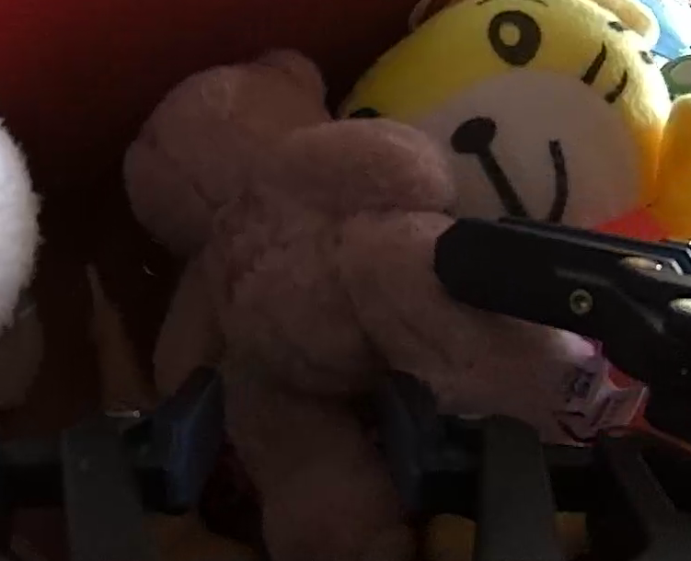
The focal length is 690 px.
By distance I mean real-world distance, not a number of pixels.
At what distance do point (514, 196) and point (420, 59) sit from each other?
0.180 feet

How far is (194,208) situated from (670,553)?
152 mm

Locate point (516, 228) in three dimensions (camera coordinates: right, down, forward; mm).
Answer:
(33, -10, 130)

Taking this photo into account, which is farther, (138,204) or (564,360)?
(138,204)

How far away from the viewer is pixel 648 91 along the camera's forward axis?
0.595ft

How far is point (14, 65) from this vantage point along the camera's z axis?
0.162 metres

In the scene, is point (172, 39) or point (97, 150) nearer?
point (172, 39)

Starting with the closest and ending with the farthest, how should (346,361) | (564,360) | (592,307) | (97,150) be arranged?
(592,307), (564,360), (346,361), (97,150)

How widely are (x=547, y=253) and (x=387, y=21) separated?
0.429 ft

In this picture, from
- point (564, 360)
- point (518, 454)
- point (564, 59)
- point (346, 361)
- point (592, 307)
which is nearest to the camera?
point (518, 454)

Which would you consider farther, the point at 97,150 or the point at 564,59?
the point at 97,150

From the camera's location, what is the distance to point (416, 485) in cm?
9.9

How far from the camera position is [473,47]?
0.193m

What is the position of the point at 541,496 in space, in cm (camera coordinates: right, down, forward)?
(2.4, 2.7, 7.9)

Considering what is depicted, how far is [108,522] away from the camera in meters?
0.071

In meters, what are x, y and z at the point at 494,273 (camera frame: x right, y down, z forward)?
(0.029, -0.001, 0.134)

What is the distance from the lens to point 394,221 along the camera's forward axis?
0.162 meters

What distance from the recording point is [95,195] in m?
0.221

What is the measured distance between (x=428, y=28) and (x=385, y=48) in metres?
0.027

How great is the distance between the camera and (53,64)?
16.9 centimetres

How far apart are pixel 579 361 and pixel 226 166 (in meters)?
0.104

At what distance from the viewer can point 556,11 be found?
19.1 centimetres
